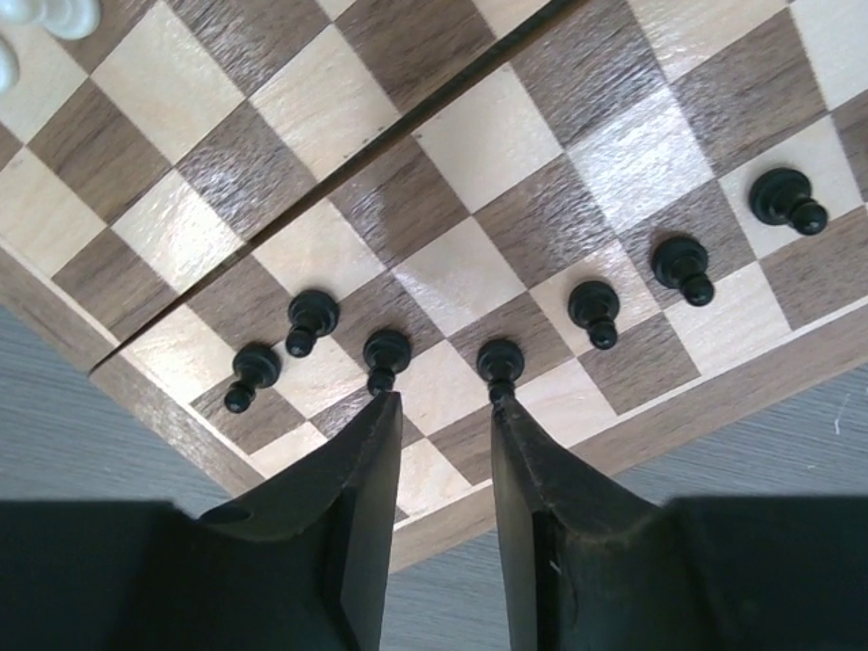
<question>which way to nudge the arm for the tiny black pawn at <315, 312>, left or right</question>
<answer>left</answer>
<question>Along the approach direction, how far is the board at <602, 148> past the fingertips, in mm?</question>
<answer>57mm</answer>
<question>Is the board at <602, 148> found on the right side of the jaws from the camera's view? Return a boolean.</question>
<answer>true</answer>
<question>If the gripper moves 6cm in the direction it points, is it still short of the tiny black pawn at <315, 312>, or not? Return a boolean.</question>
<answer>false</answer>
